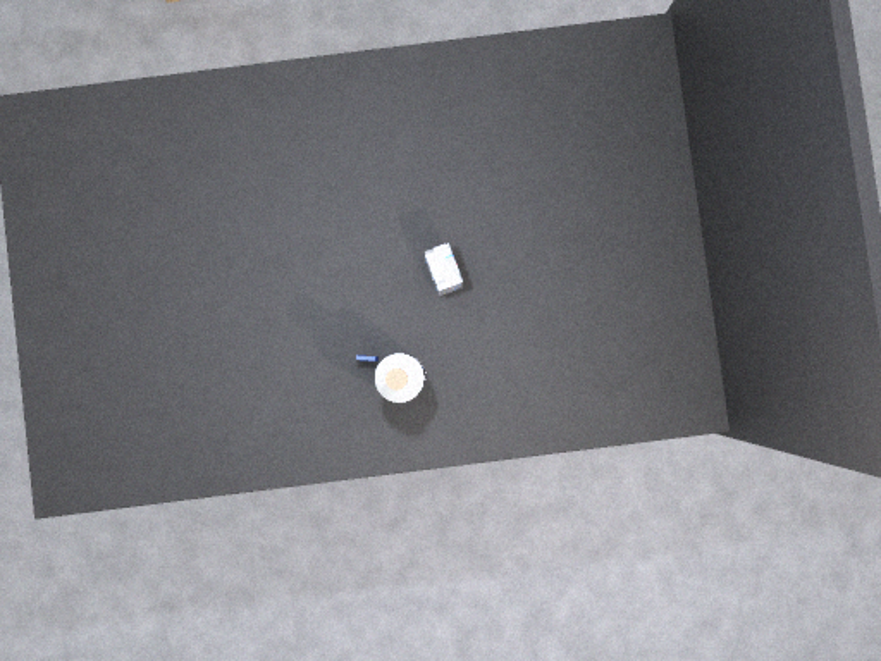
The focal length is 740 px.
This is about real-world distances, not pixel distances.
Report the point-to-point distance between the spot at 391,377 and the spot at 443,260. 23 cm
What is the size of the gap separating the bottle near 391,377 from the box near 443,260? 11 cm
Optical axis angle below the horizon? 88 deg
